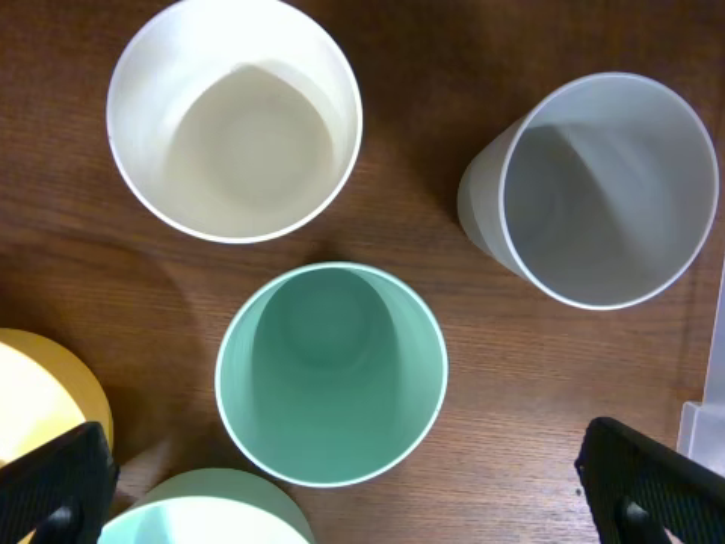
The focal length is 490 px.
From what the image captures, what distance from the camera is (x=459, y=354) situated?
254 mm

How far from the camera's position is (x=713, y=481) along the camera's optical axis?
6.8 cm

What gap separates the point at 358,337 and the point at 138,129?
0.451 feet

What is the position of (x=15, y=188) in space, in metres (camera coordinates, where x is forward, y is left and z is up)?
(0.225, 0.163, 0.039)

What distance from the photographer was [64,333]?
235mm

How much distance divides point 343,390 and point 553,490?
13.4 centimetres

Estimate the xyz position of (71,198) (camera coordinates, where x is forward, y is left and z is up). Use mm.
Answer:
(228, 138, 35)

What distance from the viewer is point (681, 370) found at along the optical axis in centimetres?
26.5

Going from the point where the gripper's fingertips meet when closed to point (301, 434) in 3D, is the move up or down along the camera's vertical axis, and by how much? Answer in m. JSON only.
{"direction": "down", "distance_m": 0.030}

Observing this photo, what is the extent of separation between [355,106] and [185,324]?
0.145 meters

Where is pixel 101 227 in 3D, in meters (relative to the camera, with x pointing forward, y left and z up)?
(0.230, 0.124, 0.021)

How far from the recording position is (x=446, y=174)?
242mm

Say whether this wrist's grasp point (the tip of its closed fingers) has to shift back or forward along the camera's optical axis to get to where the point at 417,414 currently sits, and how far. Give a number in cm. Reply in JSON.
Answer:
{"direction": "forward", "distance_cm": 8.0}

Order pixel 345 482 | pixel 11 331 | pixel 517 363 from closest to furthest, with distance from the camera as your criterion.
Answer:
pixel 345 482, pixel 11 331, pixel 517 363

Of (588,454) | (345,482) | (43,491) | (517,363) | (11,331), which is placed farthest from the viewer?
(517,363)

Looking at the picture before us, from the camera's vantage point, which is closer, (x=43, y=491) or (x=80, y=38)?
(x=43, y=491)

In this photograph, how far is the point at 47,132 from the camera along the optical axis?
0.223 meters

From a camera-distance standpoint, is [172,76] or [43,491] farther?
[172,76]

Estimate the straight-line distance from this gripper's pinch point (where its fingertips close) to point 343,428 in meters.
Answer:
0.108

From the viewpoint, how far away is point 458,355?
0.254 m

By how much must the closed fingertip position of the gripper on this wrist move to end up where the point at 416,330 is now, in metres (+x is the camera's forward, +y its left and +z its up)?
(0.091, -0.023, 0.012)

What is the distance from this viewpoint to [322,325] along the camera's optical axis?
24.3 centimetres

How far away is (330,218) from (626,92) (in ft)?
0.434

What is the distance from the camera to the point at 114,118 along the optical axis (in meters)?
0.145

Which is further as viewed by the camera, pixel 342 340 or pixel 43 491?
pixel 342 340

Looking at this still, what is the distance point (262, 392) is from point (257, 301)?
52mm

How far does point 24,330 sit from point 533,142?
26.1 centimetres
